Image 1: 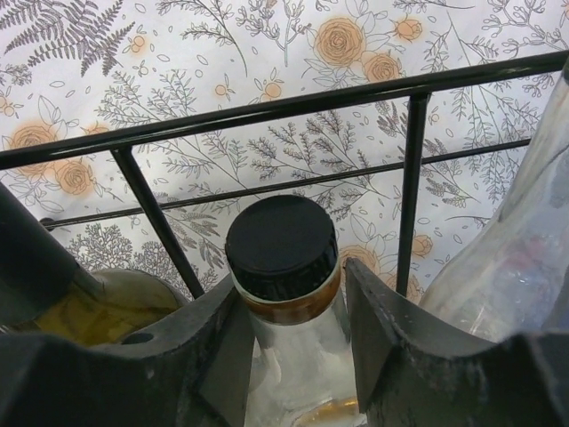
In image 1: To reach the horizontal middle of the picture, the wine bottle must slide right.
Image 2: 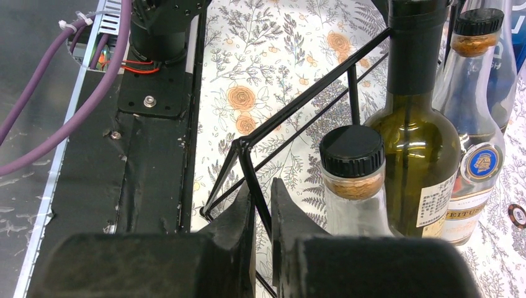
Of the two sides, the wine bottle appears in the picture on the right.
